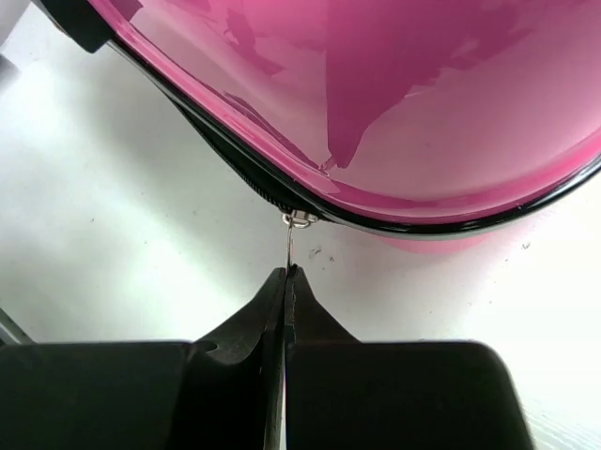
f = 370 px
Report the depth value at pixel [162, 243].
301 millimetres or so.
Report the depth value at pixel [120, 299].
301 millimetres or so.
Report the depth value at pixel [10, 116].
433 millimetres or so.
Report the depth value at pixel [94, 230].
333 millimetres or so.
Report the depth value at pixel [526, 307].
200 millimetres or so.
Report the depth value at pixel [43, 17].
469 millimetres or so.
